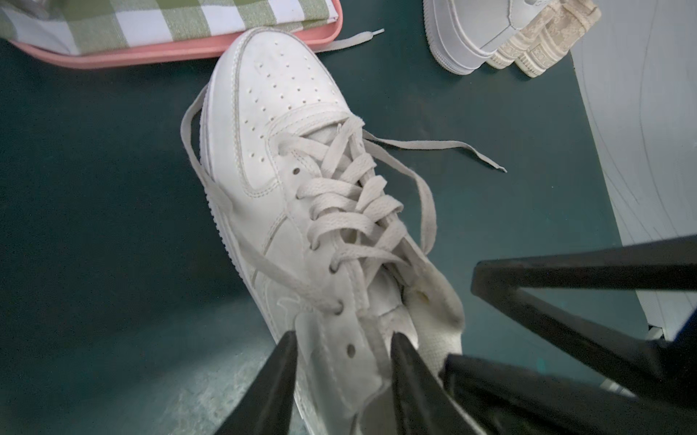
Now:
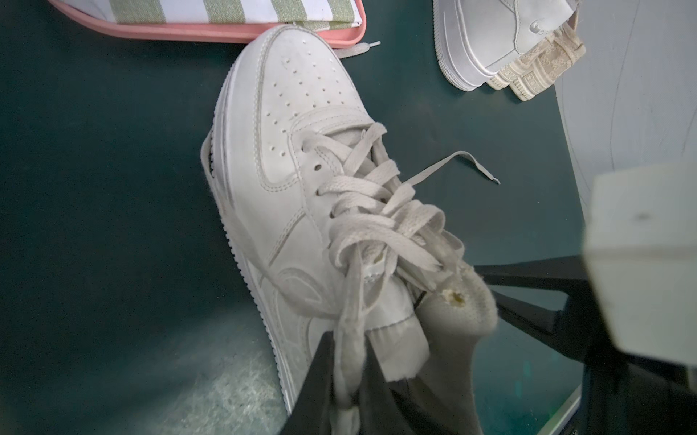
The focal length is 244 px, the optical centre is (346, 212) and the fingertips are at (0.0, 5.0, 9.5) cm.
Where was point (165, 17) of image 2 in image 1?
[127, 42]
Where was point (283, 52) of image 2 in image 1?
[256, 57]
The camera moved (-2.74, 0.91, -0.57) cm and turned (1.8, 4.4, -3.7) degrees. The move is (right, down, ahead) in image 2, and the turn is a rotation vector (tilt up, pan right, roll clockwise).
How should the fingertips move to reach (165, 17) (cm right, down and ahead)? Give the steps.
In image 1: (127, 42)
Lens distortion: small
Corrected for the turn = (127, 42) rotated by (-1.8, -4.4, 3.7) degrees = (109, 26)
Parallax in x = 109 - 165 = -56 px
Pixels from centre = 109 - 346 = -237 px
Depth = (focal length * move right - pixels from centre * move ahead) / parallax = (244 * (-2.74) - (-237) * (-0.57)) / (-56) = (-668.56 - 135.09) / (-56) = -803.65 / (-56) = 14.4 cm
Right of the camera: about -10.8 cm
Down from the camera: about -10.9 cm
From the fingertips = (right, down, depth) - fingertips = (-10.8, -10.9, 14.4) - (0.0, 5.0, 9.5) = (-10.8, -15.9, 4.9) cm
Would the fingertips close on that exact spot? no
